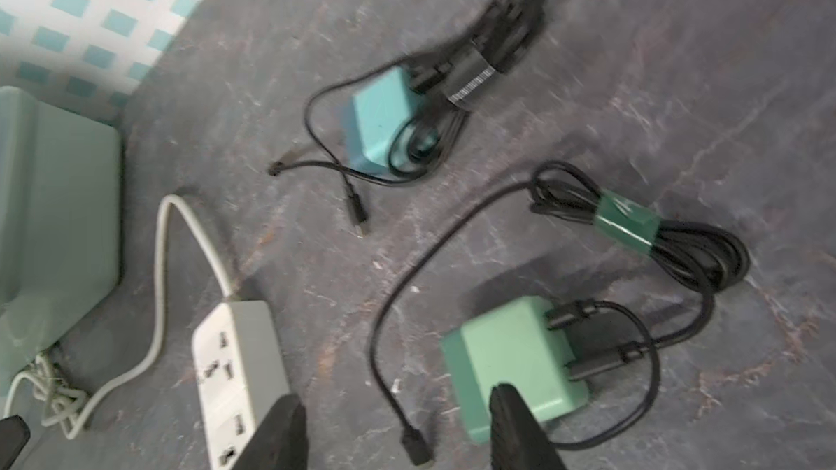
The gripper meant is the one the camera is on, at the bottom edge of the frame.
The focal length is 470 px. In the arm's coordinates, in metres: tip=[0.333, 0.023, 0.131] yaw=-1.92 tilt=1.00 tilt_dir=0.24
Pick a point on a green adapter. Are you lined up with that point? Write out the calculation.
Green adapter: pixel (504, 347)
Where the gripper would land if lowered vertically: (589, 387)
Error right in the image ≈ -0.026 m
Error up in the image ≈ 0.013 m
Image right, in the arm's axes = (cos(yaw), sin(yaw)) = (cos(-1.92), sin(-1.92)) = (-0.342, -0.940)
Image up, in the arm's axes = (-sin(yaw), cos(yaw)) = (0.940, -0.342)
Move = error right · image right + error up · image up = -0.026 · (-0.342, -0.940) + 0.013 · (0.940, -0.342) = (0.021, 0.020) m
New position = tip + move = (0.333, 0.023) + (0.021, 0.020) = (0.354, 0.043) m
Distance to move = √(0.021² + 0.020²) = 0.029 m
Lined up (within 0.02 m)? 0.029 ≥ 0.02, so no
